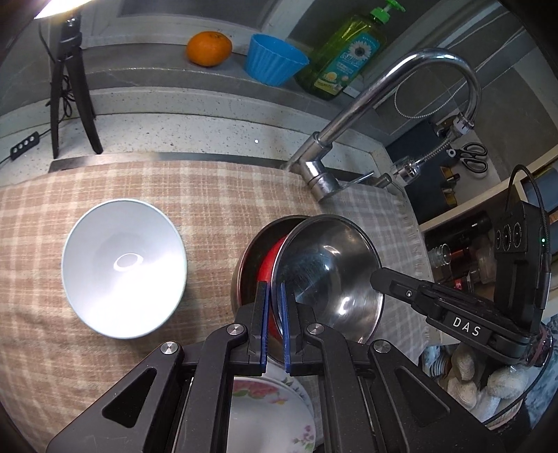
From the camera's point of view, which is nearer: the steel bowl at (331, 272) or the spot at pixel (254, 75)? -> the steel bowl at (331, 272)
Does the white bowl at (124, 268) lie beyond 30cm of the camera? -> nope
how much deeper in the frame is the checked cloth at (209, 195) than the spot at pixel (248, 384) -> 10.6cm
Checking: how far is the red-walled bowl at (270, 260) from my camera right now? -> 13.7cm
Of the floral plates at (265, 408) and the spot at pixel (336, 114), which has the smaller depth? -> the floral plates at (265, 408)
